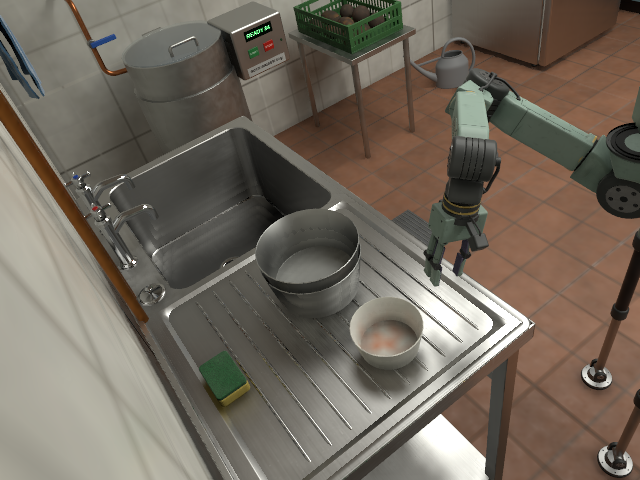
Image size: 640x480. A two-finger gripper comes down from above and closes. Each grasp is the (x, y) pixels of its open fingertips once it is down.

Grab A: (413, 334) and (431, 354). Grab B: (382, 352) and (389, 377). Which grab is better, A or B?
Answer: B

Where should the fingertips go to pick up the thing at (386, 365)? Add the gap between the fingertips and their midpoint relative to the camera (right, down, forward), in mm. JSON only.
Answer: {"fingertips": [[391, 376], [392, 351]], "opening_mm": 53, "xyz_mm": [132, 228, 964]}

